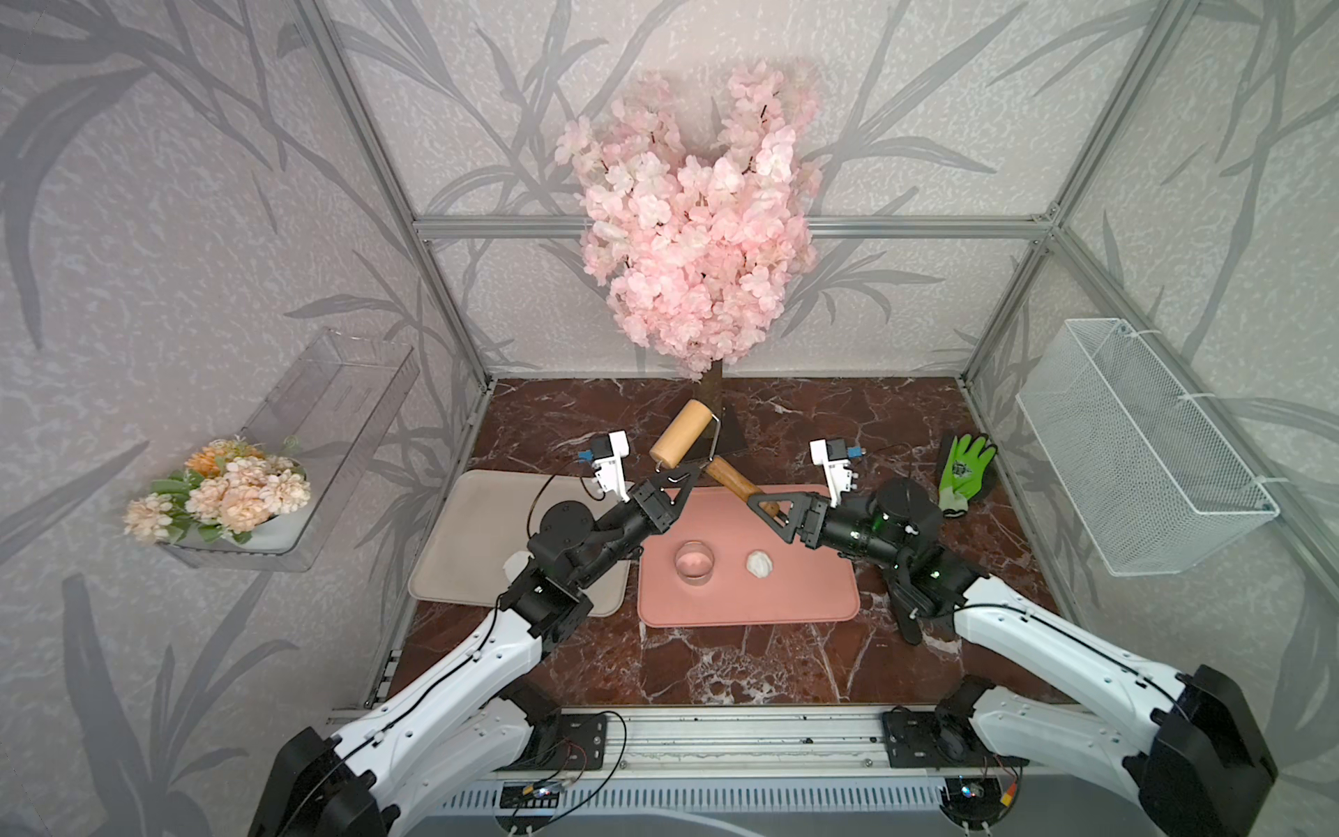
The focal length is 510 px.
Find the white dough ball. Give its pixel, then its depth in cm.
(759, 564), 89.9 cm
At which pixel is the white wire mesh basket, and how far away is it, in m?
(1157, 493), 0.625 m
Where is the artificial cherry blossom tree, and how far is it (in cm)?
(697, 250), 64.4 cm
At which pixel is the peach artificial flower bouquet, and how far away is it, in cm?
(232, 487), 50.5 cm
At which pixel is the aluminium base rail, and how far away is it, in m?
(665, 771), 0.737 m
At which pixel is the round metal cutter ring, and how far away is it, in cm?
(694, 559), 93.7 cm
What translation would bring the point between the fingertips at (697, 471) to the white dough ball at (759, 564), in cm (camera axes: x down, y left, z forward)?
18.5, -10.5, 20.8
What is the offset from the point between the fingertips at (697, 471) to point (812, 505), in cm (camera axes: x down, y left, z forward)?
3.9, -14.5, -4.1
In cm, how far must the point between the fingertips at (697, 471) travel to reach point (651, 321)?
21.3
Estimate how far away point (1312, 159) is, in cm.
57.9
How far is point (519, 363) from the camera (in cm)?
124.1
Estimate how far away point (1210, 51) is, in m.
0.688
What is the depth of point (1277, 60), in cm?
61.1
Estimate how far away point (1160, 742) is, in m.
0.400
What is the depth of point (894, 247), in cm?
102.9
